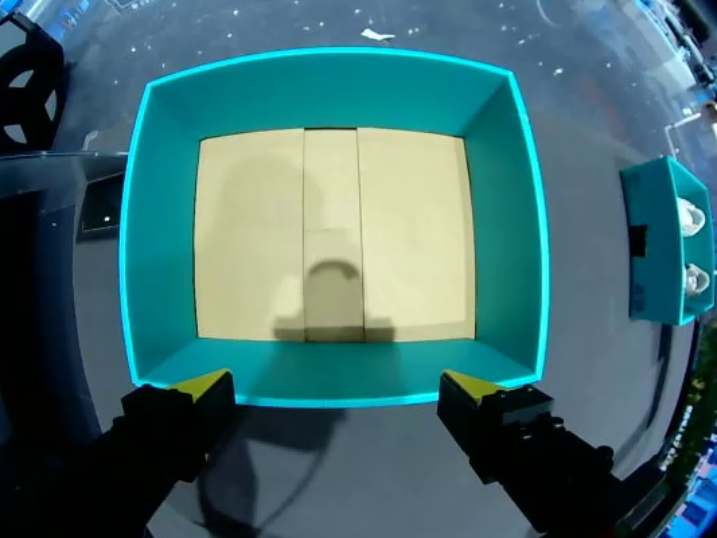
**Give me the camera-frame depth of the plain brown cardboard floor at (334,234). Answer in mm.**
330

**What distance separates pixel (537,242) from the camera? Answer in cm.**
21.4

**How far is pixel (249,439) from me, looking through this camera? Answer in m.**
0.326

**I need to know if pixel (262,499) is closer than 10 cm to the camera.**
no

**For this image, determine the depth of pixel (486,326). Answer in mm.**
313

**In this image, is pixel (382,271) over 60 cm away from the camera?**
no

